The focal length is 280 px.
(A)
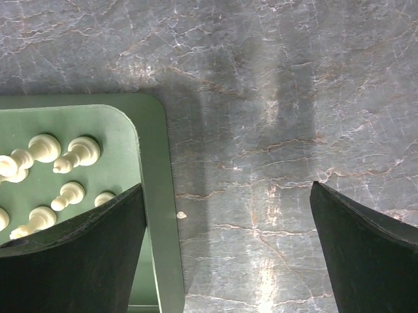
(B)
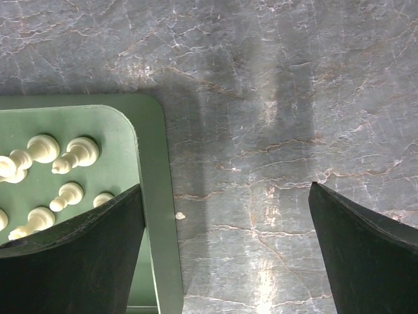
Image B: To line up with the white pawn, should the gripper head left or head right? left
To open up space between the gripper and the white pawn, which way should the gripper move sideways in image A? right
